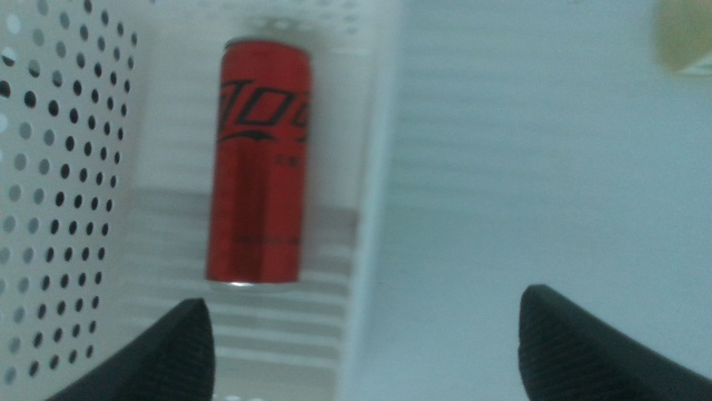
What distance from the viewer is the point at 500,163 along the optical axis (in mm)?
339

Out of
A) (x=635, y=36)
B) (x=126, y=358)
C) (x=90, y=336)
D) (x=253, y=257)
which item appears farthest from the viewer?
(x=635, y=36)

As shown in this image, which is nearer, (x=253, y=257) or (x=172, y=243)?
(x=253, y=257)

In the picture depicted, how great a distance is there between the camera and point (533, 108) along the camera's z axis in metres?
0.341

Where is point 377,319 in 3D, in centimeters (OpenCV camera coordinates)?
(1.1, 7.7, 33.4)

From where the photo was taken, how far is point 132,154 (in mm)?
339

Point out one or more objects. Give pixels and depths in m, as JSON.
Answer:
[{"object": "red soda can", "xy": [259, 167], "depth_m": 0.282}]

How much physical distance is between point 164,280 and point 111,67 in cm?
14.0

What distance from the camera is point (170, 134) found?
346 mm

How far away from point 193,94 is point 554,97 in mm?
246

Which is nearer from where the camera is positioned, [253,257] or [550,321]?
[550,321]

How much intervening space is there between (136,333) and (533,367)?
0.984ft

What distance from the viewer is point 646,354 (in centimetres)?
8.5

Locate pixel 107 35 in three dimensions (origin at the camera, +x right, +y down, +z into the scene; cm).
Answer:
(-14.9, -9.8, 29.7)

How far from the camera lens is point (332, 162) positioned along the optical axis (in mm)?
344

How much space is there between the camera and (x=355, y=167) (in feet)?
1.125

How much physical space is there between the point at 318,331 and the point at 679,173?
0.846ft

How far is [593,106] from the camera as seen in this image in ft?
1.110
